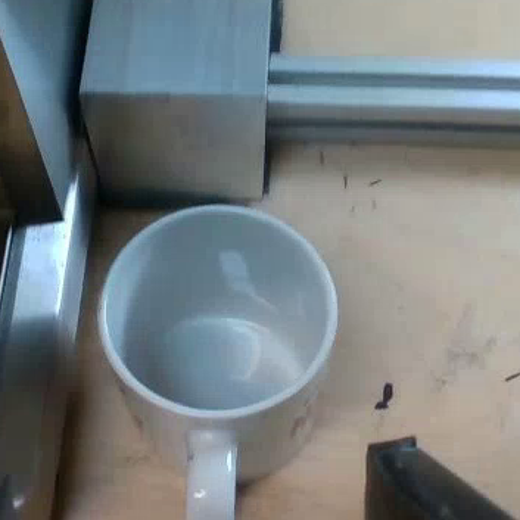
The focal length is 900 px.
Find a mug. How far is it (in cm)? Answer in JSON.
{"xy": [217, 339], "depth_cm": 40.3}
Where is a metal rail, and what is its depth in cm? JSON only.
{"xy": [441, 96], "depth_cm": 42.2}
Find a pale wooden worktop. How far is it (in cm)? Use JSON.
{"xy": [472, 310], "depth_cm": 40.8}
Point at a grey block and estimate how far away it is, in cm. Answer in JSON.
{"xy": [177, 74], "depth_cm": 37.6}
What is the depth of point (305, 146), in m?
0.45
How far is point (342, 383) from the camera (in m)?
0.40
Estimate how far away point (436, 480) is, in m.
0.10
